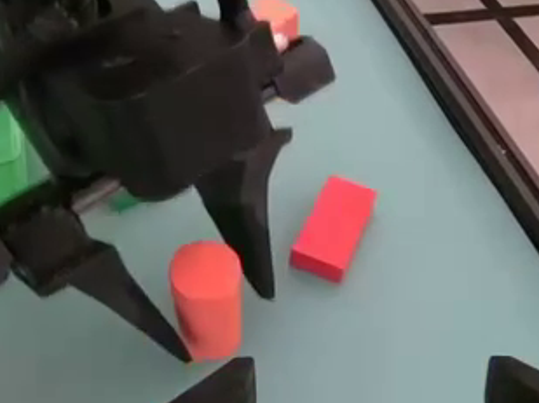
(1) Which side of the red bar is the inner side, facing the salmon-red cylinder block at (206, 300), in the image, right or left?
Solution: left
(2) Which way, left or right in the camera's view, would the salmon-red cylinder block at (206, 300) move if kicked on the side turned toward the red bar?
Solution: left
